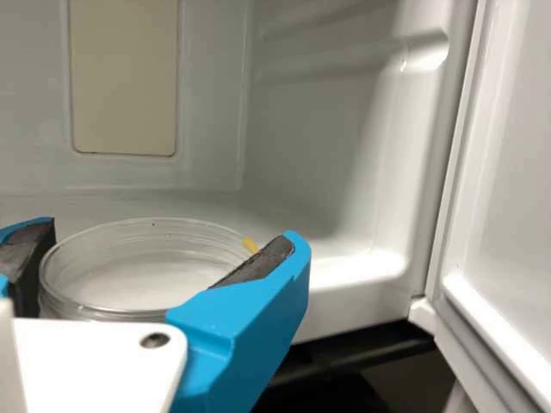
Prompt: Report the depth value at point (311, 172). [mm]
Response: About 346 mm.

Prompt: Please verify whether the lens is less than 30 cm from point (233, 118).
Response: No.

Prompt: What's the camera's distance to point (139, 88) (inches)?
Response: About 15.5 in.

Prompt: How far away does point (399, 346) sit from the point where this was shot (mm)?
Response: About 240 mm.

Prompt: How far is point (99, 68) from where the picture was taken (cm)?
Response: About 37.5 cm.

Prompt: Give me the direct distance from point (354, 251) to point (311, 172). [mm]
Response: About 98 mm.

